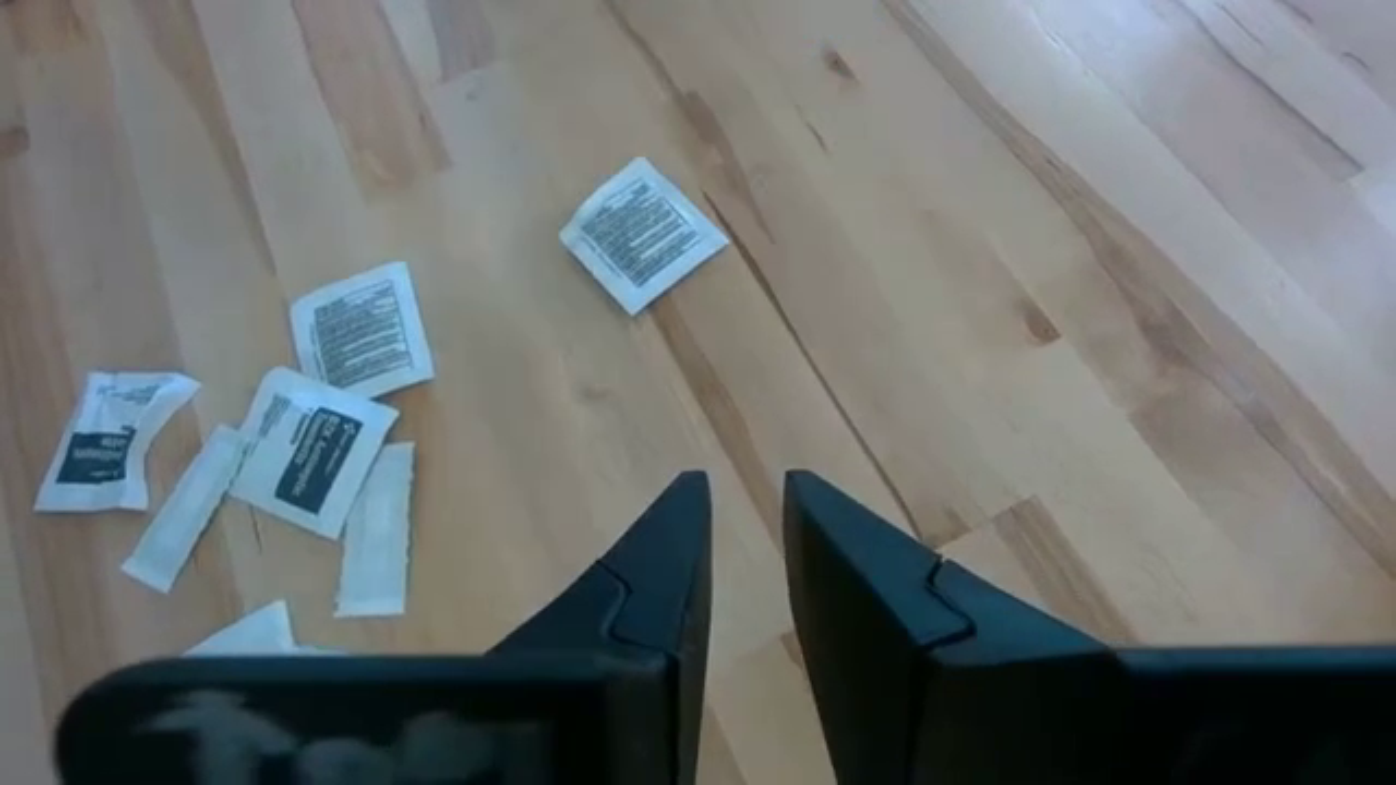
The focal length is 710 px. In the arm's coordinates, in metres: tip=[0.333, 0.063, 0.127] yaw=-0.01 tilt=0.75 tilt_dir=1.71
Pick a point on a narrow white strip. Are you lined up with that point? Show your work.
Narrow white strip: at (158, 559)
Going straight down, the gripper lands at: (784, 595)
Offset right in the picture ≈ -0.224 m
Offset up in the picture ≈ 0.014 m
Picture right, in the arm's axes = (cos(yaw), sin(yaw)) = (cos(-0.01), sin(-0.01)) = (1.000, -0.010)
Picture up, in the arm's axes = (-sin(yaw), cos(yaw)) = (0.010, 1.000)
Move = offset right × picture right + offset up × picture up = -0.224 × (1.000, -0.010) + 0.014 × (0.010, 1.000) = (-0.224, 0.016) m
Target = tip + move = (0.333, 0.063) + (-0.224, 0.016) = (0.109, 0.079) m
Length of the move = √((-0.224)² + 0.016²) = 0.225 m
Lined up (within 0.02 m)? 0.225 ≥ 0.02, so no
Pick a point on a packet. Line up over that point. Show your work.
Packet: at (94, 480)
Going straight down, the gripper lands at: (784, 595)
Offset right in the picture ≈ -0.256 m
Offset up in the picture ≈ 0.042 m
Picture right, in the arm's axes = (cos(yaw), sin(yaw)) = (cos(-0.01), sin(-0.01)) = (1.000, -0.010)
Picture up, in the arm's axes = (-sin(yaw), cos(yaw)) = (0.010, 1.000)
Move = offset right × picture right + offset up × picture up = -0.256 × (1.000, -0.010) + 0.042 × (0.010, 1.000) = (-0.256, 0.045) m
Target = tip + move = (0.333, 0.063) + (-0.256, 0.045) = (0.077, 0.108) m
Length of the move = √((-0.256)² + 0.045²) = 0.260 m
Lined up before the move (within 0.02 m)? 0.260 ≥ 0.02, so no
